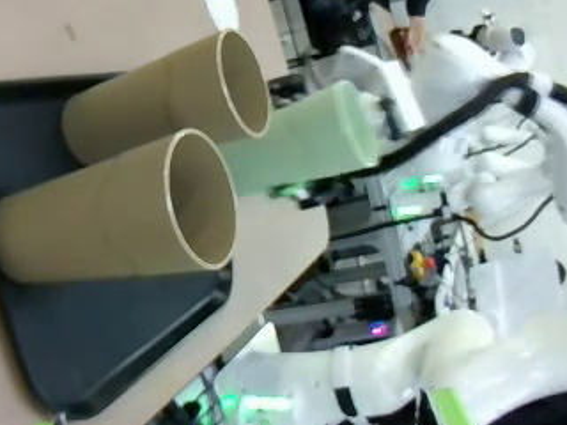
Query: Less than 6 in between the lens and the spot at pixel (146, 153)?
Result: no
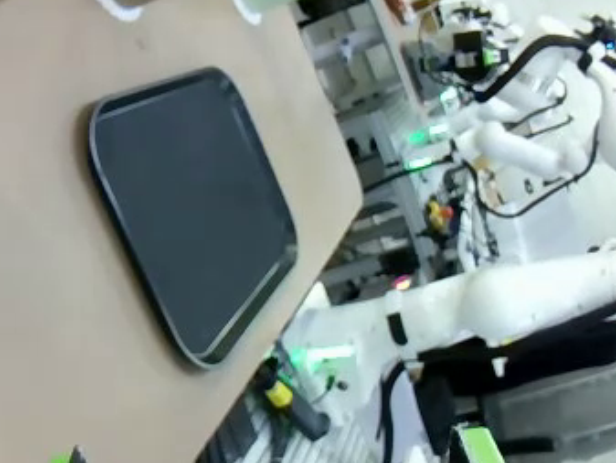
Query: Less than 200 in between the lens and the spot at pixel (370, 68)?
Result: yes
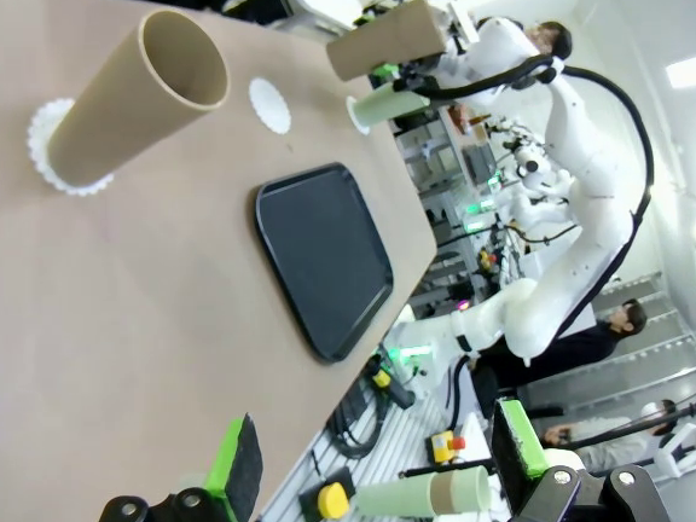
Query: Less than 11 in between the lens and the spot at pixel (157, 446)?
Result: no
